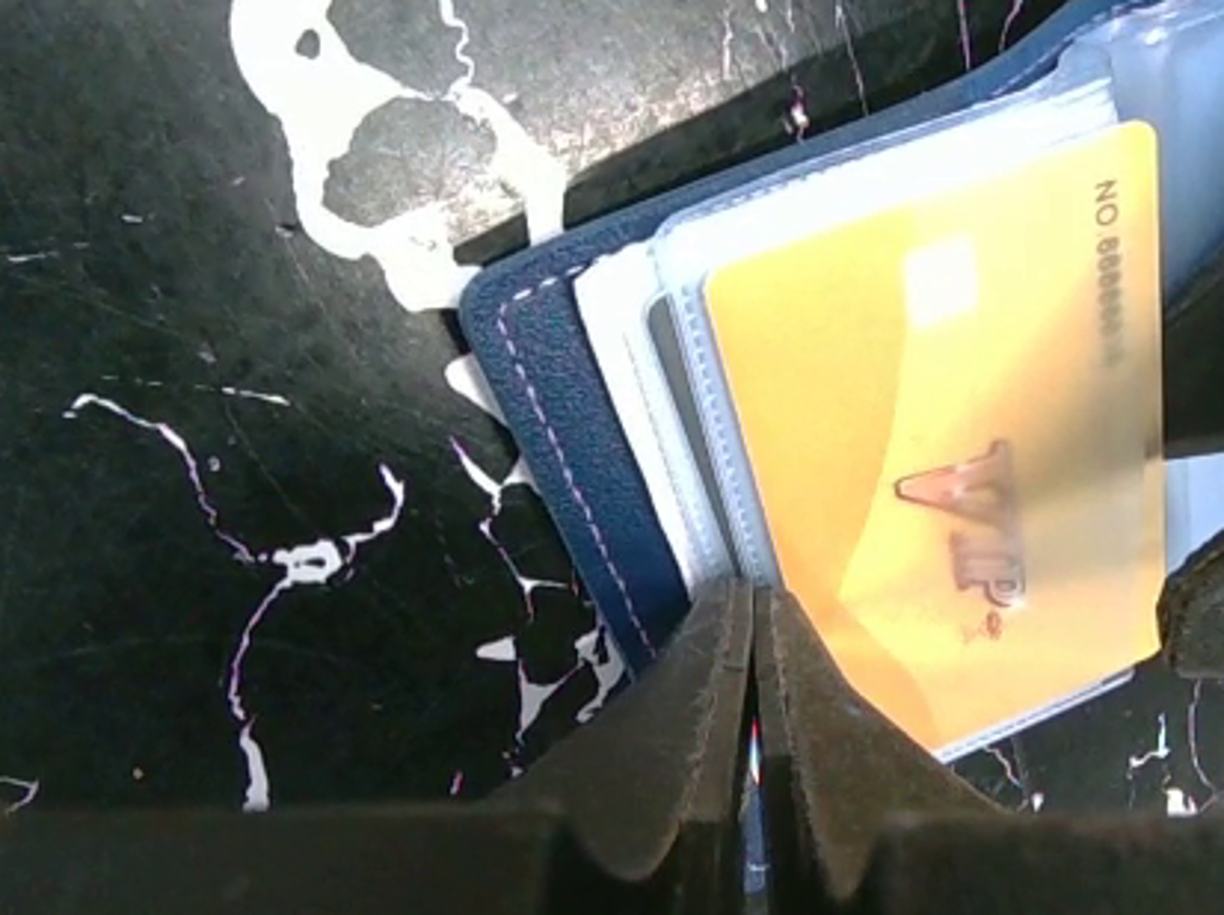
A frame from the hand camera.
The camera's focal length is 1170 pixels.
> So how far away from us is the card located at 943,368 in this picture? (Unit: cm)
approx. 14.0 cm
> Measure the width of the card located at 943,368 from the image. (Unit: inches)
approx. 2.2 in
